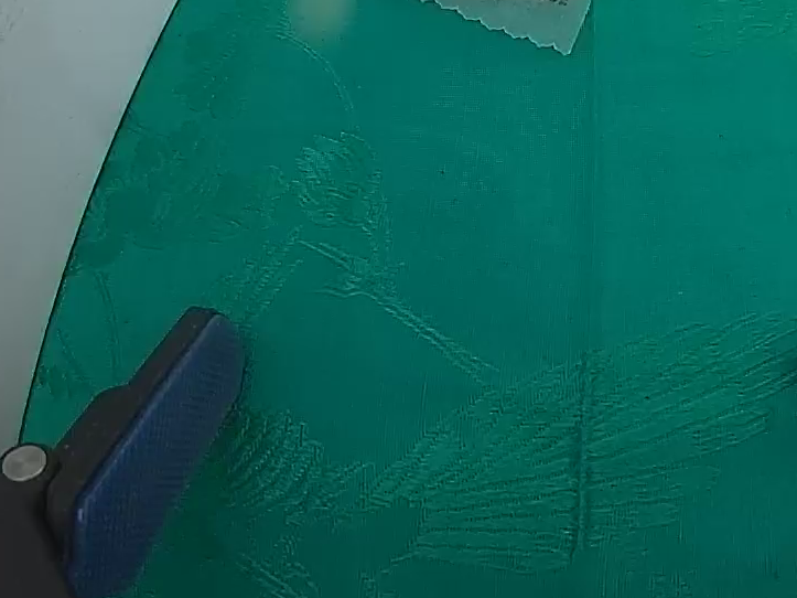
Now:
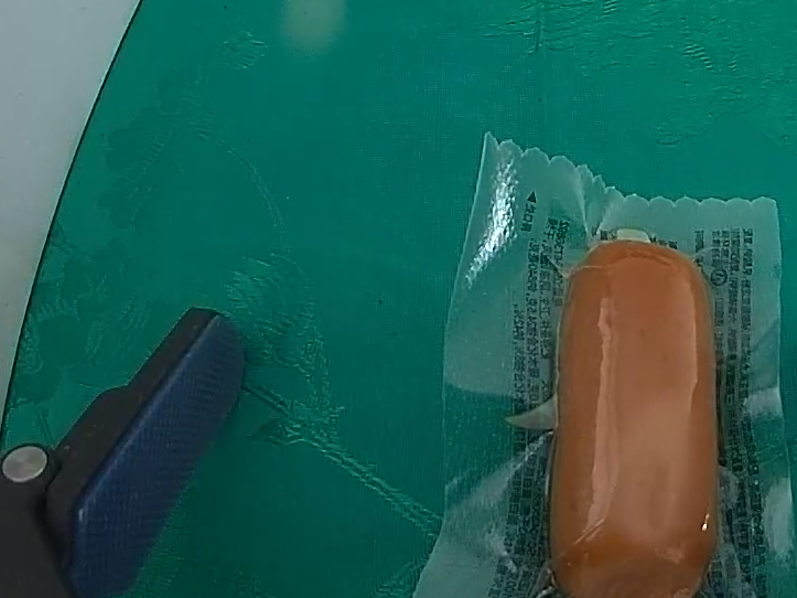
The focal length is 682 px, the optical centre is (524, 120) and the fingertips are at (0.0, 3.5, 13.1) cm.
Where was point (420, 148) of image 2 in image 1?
[458, 98]
